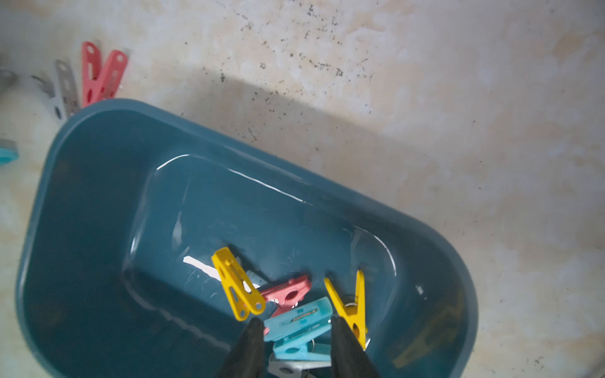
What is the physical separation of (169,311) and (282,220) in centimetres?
12.8

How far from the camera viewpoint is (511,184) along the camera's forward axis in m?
0.155

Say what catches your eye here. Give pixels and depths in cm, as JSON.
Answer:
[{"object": "blue heap clothespin", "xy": [314, 311], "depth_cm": 16.5}]

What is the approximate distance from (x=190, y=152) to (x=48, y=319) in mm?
135

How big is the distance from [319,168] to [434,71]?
0.106 metres

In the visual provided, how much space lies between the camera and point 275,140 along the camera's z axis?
0.170 metres

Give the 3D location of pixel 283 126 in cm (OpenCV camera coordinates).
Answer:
(-1.2, -5.4, 16.9)

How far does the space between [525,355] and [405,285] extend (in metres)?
0.108

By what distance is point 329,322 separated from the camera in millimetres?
165

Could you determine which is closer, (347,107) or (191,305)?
(347,107)

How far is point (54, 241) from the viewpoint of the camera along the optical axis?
0.420 feet

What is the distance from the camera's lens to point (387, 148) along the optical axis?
6.39 inches

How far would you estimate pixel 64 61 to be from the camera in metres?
0.185

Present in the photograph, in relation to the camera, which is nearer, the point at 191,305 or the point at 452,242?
the point at 452,242

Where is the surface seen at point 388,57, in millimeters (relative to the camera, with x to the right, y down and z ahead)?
(67, -99, 158)

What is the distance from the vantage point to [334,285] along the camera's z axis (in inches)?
6.69

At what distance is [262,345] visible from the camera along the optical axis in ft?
0.277
